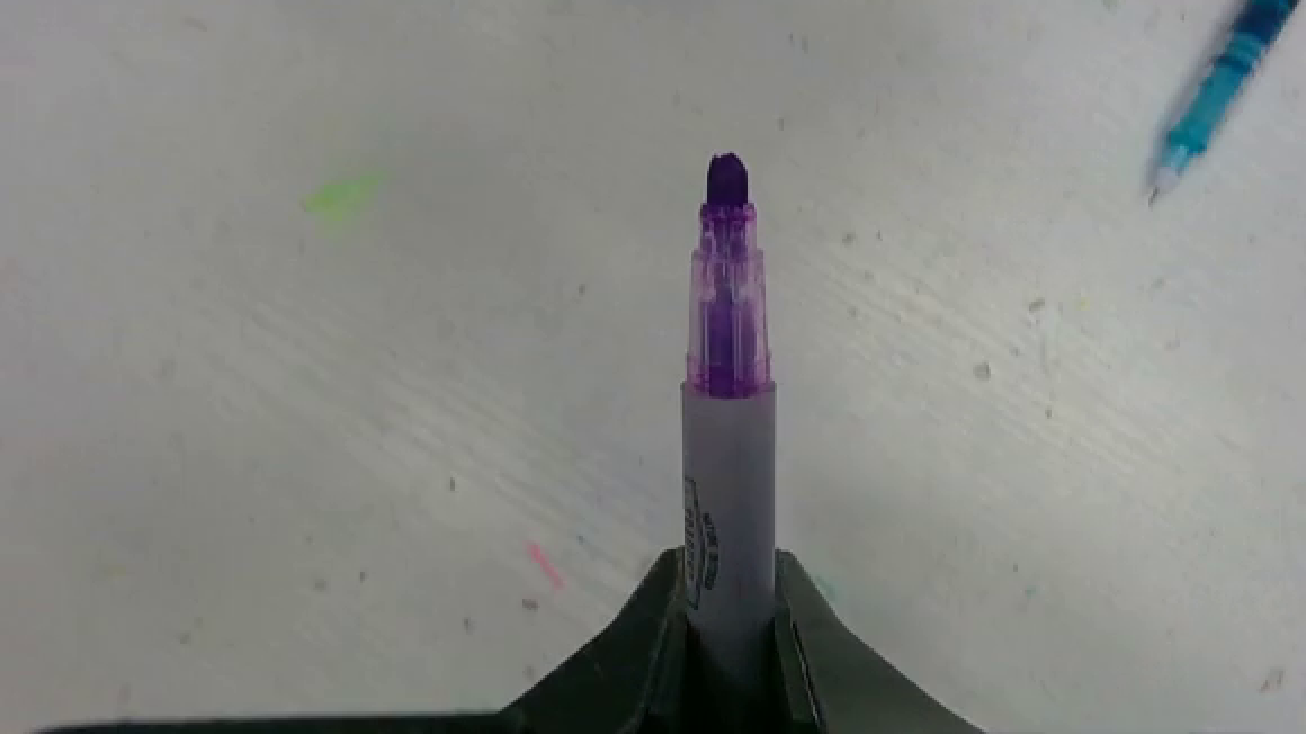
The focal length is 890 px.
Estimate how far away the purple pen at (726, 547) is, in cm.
11.1
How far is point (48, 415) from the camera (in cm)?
20.8
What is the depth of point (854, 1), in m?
0.19
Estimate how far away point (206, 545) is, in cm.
20.8
